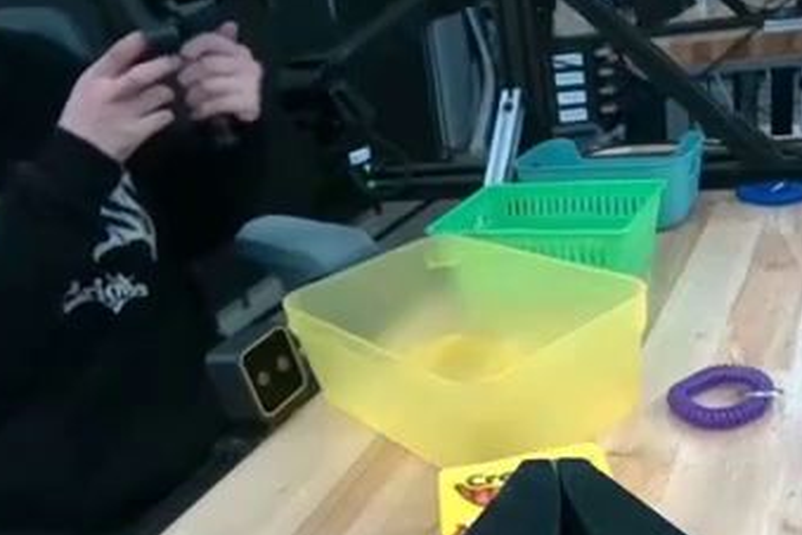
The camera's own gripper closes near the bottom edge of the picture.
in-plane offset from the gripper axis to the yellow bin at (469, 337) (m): left by 0.03, down by 0.10
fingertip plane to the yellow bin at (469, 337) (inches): 15
